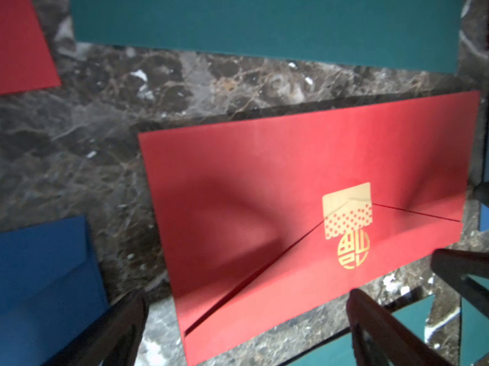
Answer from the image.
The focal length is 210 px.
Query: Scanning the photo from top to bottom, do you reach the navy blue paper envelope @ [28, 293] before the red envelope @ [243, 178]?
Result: no
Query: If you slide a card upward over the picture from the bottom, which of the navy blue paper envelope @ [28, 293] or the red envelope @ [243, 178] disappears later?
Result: the red envelope
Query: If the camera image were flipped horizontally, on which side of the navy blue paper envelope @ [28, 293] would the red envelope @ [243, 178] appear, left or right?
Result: left
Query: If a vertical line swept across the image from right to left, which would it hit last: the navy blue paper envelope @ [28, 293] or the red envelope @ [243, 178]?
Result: the navy blue paper envelope
